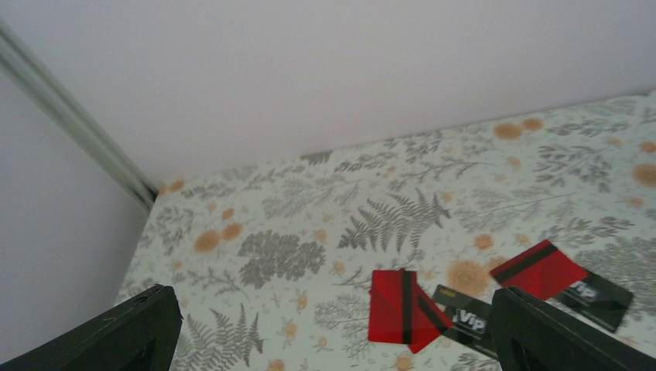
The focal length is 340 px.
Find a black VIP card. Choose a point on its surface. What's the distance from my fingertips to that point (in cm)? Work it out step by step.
Where the fingertips would meet: at (335, 305), depth ≈ 9.5 cm
Black VIP card: at (468, 311), depth ≈ 36.1 cm
Ahead = object depth − fingertip depth = 36.1 − 9.5 = 26.6 cm
Right of the fingertips ≈ 14.9 cm
Down from the fingertips ≈ 10.3 cm
Distance = √(ahead² + right² + down²) = √(26.6² + 14.9² + 10.3²) = 32.2 cm
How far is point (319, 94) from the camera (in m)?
0.501
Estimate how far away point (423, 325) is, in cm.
36.0
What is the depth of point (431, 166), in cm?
50.9
